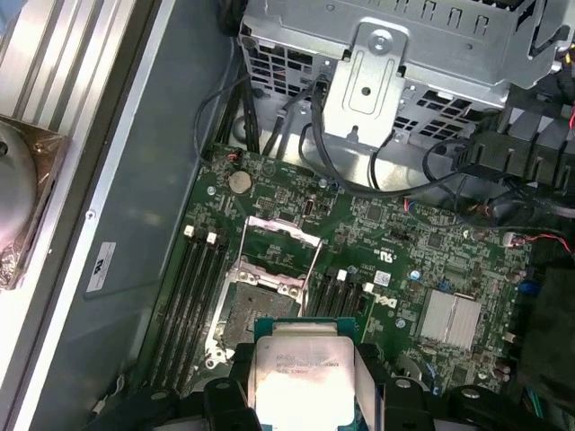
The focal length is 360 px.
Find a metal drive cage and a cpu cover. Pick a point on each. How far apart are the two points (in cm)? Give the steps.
Metal drive cage: at (386, 63), depth ≈ 24.4 cm
Cpu cover: at (289, 228), depth ≈ 31.5 cm
Offset in the image plane ≈ 13.3 cm
Depth offset = 31.5 − 24.4 = 7.1 cm
Total distance = √(offset in the image plane² + depth offset²) = √(13.3² + 7.1²) = 15.1 cm
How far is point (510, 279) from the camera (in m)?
0.310
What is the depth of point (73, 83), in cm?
35.9
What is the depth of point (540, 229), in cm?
29.5
